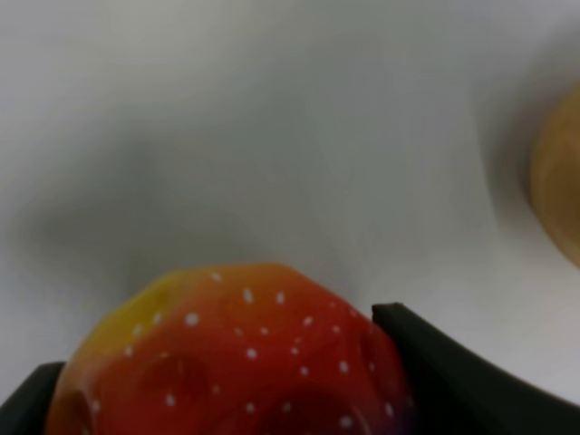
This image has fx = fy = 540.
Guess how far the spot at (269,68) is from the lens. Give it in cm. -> Estimated at 13.6 centimeters.
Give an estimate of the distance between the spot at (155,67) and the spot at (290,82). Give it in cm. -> About 3.3 centimeters apart.
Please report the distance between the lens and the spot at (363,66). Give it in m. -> I'd estimate 0.137 meters.
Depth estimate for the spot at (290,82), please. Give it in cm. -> Close to 13.6 centimeters.
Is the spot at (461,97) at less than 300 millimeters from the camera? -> yes
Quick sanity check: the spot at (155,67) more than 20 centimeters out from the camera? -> no
